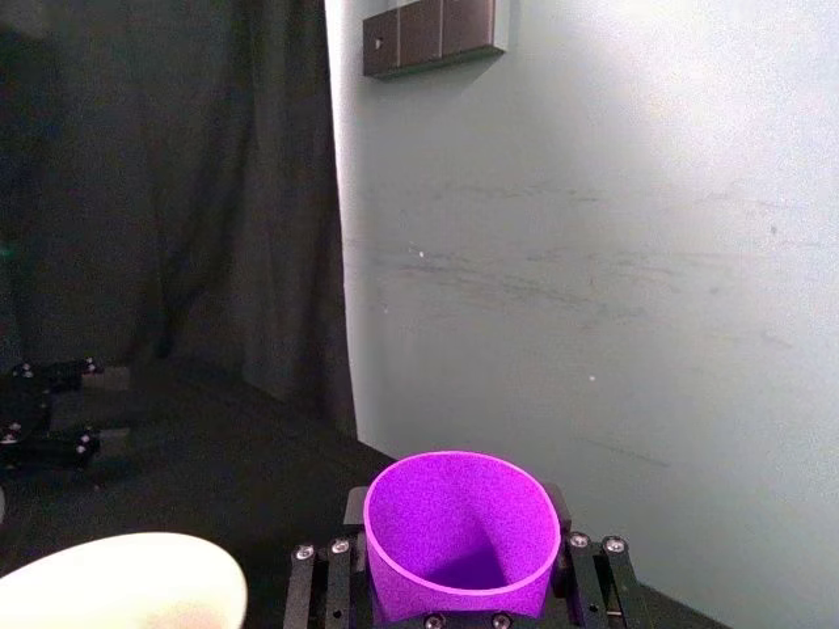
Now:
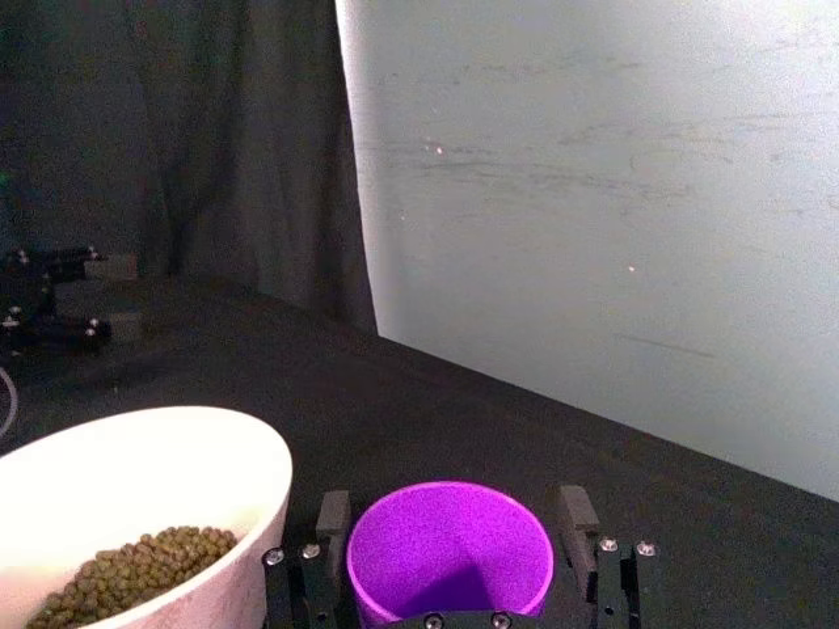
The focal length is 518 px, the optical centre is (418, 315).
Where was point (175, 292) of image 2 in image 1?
[162, 379]
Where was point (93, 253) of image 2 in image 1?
[91, 366]
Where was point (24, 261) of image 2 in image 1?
[27, 375]
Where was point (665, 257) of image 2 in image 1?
[622, 370]
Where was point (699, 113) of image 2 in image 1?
[649, 246]
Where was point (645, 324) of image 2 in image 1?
[606, 431]
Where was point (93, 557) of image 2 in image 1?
out of view
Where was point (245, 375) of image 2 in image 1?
[221, 475]
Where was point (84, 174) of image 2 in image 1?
[88, 265]
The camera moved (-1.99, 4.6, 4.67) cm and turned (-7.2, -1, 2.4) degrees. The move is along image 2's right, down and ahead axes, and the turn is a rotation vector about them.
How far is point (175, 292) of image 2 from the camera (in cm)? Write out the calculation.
Same point in image 1: (162, 379)
Lens distortion: small
Without the rotation = (162, 379) rotated by (7.2, 1, -2.4) degrees = (177, 324)
Shift in y = 324 − 292 = 32 px
Pixels from centre = 324 − 315 = 9 px
Depth = (focal length × move down − pixels from centre × move ahead) / shift = (518 × 4.6 − 9 × 4.67) / 32 = (2382.8 − 42.03) / 32 = 2340.77 / 32 = 73.1 cm
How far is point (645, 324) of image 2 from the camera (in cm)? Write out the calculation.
Same point in image 1: (606, 431)
Lens distortion: small
Without the rotation = (606, 431) rotated by (7.2, 1, -2.4) degrees = (616, 357)
Shift in y = 357 − 324 = 33 px
Pixels from centre = 357 − 315 = 42 px
Depth = (focal length × move down − pixels from centre × move ahead) / shift = (518 × 4.6 − 42 × 4.67) / 33 = (2382.8 − 196.14) / 33 = 2186.66 / 33 = 66.3 cm
